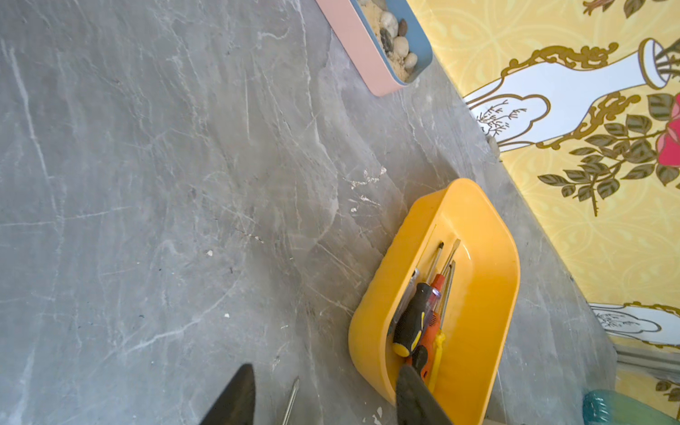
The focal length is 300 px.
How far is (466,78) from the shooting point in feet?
1.679

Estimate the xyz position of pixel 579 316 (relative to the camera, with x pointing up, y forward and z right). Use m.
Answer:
(-0.199, 0.657, 0.486)

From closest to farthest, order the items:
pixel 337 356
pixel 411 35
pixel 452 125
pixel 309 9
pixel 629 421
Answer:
pixel 337 356 → pixel 309 9 → pixel 411 35 → pixel 452 125 → pixel 629 421

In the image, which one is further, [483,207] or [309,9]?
[483,207]

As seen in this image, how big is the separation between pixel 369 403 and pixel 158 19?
0.390 m

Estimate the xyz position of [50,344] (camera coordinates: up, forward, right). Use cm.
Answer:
(-7.8, 18.1, -18.4)

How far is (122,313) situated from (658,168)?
27.08 inches

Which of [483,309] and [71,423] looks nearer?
[71,423]

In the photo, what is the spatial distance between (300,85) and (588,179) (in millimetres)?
513

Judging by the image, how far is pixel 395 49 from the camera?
0.376 meters

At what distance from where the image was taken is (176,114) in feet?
0.800

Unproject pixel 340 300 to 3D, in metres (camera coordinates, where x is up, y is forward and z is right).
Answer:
(-0.084, 0.314, -0.001)

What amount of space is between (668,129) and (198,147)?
1.951ft

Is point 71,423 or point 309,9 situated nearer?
point 71,423

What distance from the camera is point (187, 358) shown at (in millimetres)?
225

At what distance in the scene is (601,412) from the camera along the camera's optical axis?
1.943 feet

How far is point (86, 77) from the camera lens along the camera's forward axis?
0.210 m

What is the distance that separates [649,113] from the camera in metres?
0.434

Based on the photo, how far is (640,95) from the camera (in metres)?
0.425

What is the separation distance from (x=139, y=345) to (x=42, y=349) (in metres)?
0.053

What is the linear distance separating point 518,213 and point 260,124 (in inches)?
19.52

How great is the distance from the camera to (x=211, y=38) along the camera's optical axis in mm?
270

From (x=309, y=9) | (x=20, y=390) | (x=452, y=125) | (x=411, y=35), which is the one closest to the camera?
(x=20, y=390)
